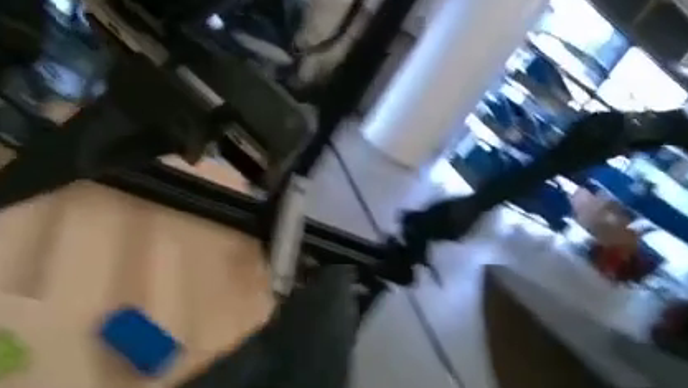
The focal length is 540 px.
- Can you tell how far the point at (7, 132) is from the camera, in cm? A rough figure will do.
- about 59 cm
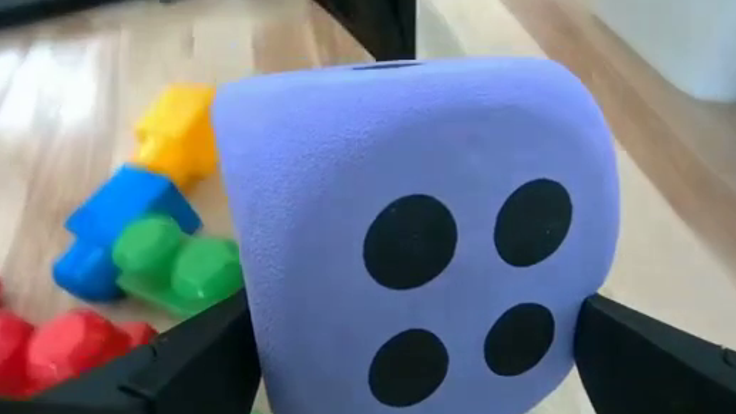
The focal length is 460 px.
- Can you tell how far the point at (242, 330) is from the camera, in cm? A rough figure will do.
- about 9 cm
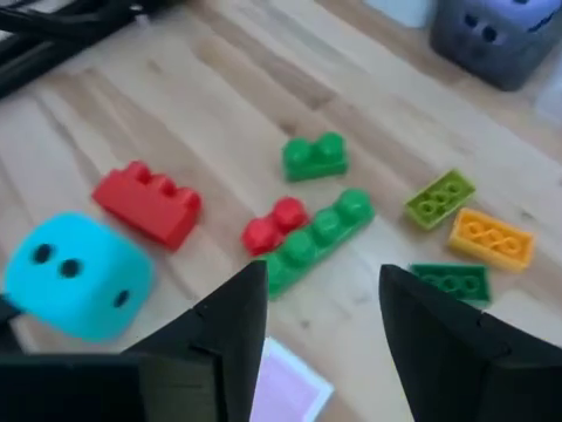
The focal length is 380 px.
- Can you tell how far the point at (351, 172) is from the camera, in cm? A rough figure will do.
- about 39 cm
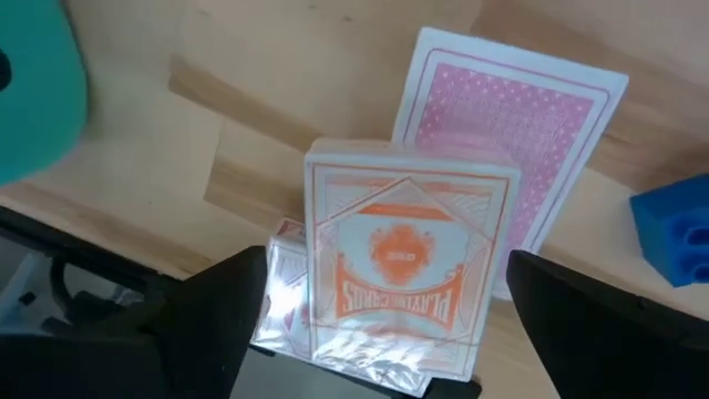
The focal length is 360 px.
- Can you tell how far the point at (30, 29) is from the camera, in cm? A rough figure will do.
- about 12 cm
